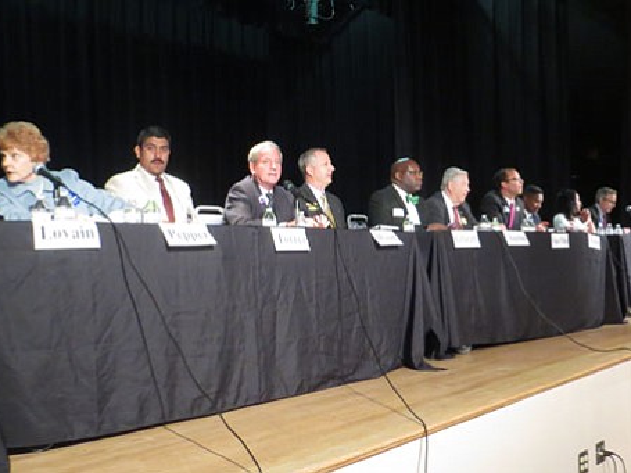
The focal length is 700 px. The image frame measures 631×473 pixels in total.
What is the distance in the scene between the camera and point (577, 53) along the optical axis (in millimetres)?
7870

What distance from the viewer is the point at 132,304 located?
5.76 feet

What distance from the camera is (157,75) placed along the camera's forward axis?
17.7 ft

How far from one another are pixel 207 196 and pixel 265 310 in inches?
156

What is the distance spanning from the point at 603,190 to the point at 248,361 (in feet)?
14.6

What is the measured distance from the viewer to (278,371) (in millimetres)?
2130

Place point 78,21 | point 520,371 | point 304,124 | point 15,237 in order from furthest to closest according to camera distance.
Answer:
1. point 304,124
2. point 78,21
3. point 520,371
4. point 15,237

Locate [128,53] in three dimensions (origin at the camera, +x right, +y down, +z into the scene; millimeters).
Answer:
(-1380, -1349, 5157)

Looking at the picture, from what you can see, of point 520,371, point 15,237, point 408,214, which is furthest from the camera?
point 408,214

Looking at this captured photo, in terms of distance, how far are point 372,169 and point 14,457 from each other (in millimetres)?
5802

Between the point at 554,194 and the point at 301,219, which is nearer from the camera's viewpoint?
the point at 301,219

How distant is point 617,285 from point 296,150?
345 centimetres

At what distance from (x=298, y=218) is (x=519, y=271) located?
1186mm

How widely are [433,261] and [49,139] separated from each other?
2.94 m

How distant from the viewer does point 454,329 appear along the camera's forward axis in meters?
2.88

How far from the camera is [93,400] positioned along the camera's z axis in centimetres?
166

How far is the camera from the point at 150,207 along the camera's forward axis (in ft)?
7.59

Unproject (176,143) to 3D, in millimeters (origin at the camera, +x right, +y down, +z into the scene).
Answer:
(-1112, -745, 5612)

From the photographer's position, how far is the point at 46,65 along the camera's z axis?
4585 millimetres

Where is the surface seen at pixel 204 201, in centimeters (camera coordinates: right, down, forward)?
(-94, -29, 592)

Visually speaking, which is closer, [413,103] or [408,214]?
[408,214]

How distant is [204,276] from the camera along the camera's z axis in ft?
6.31

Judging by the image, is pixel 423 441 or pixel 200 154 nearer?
pixel 423 441
